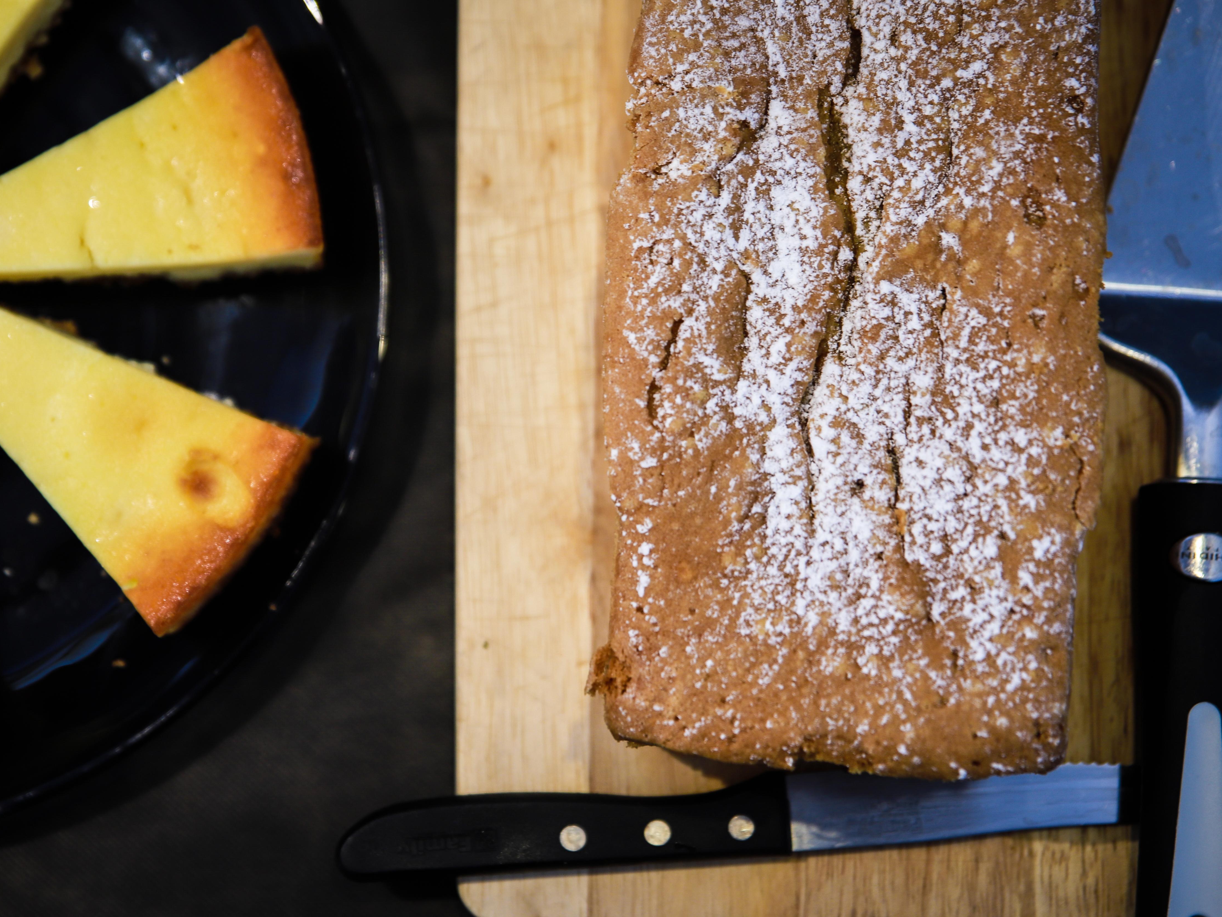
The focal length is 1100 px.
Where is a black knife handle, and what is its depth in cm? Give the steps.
Pixel: (572, 824)
Endpoints: (341, 844), (788, 818)
Size in pixels = sqrt((788 - 341)**2 + (844 - 818)**2) = 448 px
Real size ~ 11.0 cm
Depth = focal length * real size / size in pixels = 1100 * 11.0 / 448 = 27.0 cm
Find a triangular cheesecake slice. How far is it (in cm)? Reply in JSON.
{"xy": [141, 191], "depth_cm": 28.4}
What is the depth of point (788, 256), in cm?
24.3
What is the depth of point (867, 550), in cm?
23.6
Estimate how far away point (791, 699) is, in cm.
23.4
